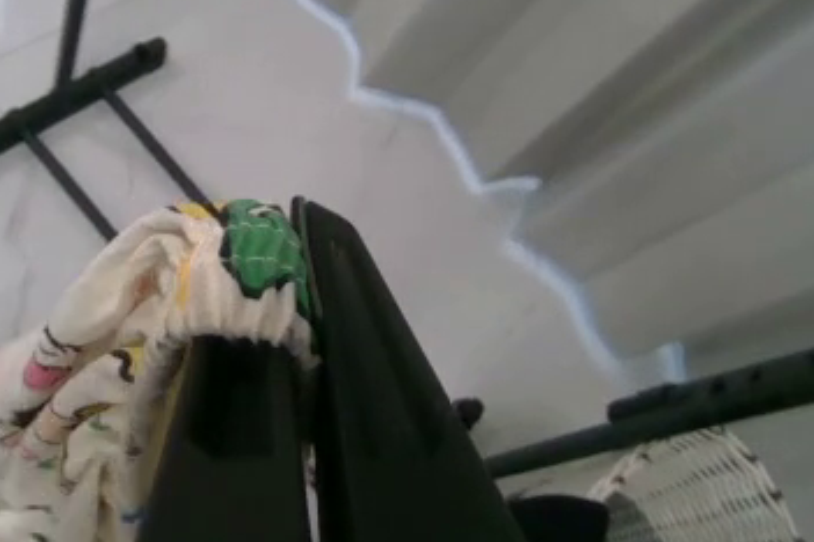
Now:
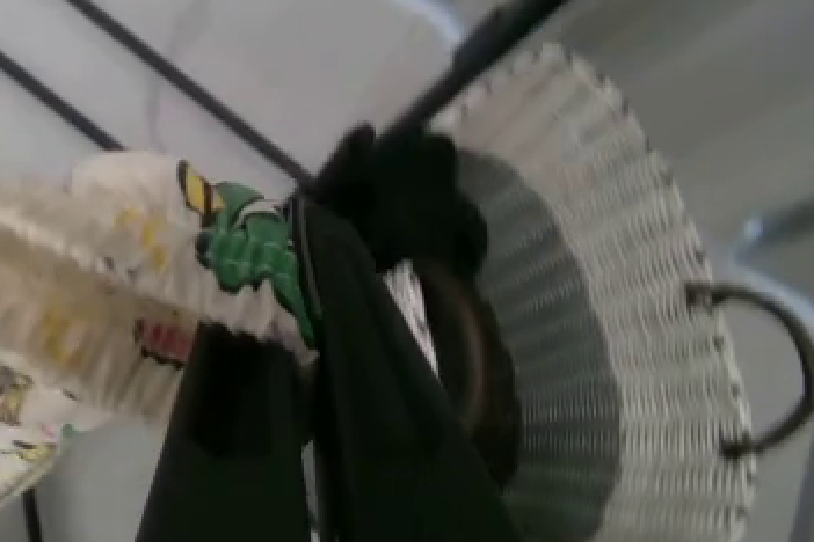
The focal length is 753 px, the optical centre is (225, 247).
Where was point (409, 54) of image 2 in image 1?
[526, 331]
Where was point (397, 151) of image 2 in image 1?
[559, 526]
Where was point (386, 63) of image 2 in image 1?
[502, 337]
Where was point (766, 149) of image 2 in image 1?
out of view
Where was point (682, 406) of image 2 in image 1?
out of view
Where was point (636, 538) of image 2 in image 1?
out of view
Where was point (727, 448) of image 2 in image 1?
out of view
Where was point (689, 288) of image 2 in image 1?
out of view
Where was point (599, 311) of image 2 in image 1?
out of view
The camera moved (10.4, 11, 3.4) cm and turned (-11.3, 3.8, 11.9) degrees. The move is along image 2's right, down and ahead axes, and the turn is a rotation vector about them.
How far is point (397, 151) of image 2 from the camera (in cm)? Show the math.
Same point in image 1: (559, 526)
Lens distortion: small
Corrected for the turn = (559, 526) rotated by (11.3, -3.8, -11.9) degrees = (520, 299)
Shift in y = 299 - 151 = 148 px
Pixels from centre = 299 - 247 = 52 px
Depth = (focal length · move down - pixels from centre · move ahead) / shift = (753 · 11 - 52 · 3.4) / 148 = (8283 - 176.8) / 148 = 8106.2 / 148 = 54.8 cm
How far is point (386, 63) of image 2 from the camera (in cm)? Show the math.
Same point in image 1: (502, 337)
Lens distortion: small
Corrected for the turn = (502, 337) rotated by (11.3, -3.8, -11.9) degrees = (445, 136)
Shift in y = 136 - 63 = 73 px
Pixels from centre = 136 - 247 = -111 px
Depth = (focal length · move down - pixels from centre · move ahead) / shift = (753 · 11 - (-111) · 3.4) / 73 = (8283 - (-377.4)) / 73 = 8660.4 / 73 = 118.6 cm
